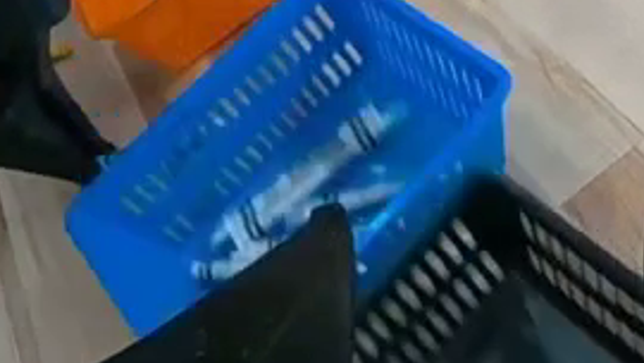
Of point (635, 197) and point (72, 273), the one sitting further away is point (72, 273).
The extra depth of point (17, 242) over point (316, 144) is 7 cm.
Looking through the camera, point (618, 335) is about 26 cm away.
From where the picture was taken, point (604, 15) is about 32 cm away.
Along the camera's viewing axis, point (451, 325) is 29 cm out.
